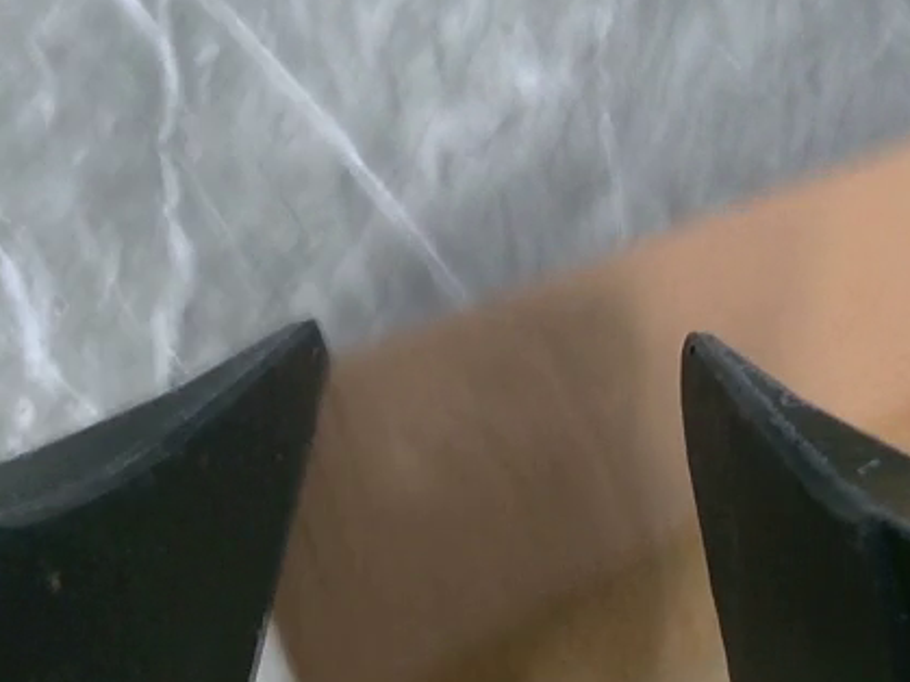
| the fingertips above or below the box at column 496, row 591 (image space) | above |
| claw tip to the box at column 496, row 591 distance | 4.3 cm |
